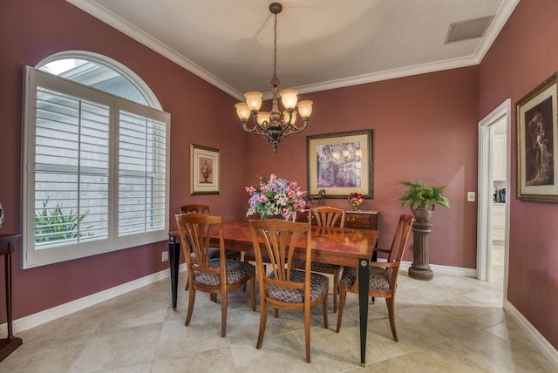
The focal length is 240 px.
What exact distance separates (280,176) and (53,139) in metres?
3.24

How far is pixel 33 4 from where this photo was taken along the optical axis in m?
2.10

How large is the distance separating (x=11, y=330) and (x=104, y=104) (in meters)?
2.08

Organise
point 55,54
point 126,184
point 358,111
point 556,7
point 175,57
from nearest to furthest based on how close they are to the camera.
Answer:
1. point 556,7
2. point 55,54
3. point 126,184
4. point 175,57
5. point 358,111

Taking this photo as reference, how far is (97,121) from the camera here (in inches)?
98.0

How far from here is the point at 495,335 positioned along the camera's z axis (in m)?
2.04

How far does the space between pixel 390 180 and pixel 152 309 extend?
3.57 meters

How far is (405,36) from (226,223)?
3.12m

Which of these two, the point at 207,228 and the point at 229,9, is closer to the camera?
the point at 207,228

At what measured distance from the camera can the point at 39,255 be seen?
2096 mm

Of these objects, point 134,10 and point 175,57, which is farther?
point 175,57

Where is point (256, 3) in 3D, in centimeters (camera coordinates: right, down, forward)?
(-22, -179, 239)

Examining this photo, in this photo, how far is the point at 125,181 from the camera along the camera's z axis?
9.13 feet

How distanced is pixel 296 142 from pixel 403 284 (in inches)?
110

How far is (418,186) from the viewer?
3311 millimetres

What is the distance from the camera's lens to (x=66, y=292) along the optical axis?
91.6 inches

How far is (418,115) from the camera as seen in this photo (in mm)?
3682

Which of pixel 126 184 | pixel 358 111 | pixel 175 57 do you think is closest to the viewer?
pixel 126 184

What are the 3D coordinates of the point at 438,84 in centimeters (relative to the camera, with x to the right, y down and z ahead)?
(233, -148, 356)

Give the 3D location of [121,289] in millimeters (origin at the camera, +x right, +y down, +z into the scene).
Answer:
(-1790, 1175, 2779)

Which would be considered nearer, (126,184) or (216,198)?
(126,184)

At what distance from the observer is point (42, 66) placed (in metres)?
2.22

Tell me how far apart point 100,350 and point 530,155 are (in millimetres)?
3728
